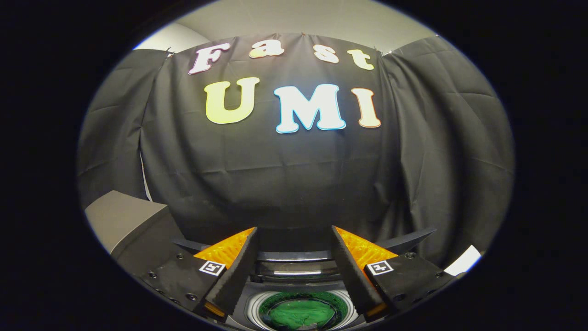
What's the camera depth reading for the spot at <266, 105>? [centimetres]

Approximately 72.5 cm

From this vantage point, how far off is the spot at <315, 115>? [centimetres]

Approximately 74.6 cm

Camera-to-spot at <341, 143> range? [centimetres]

Approximately 78.6 cm

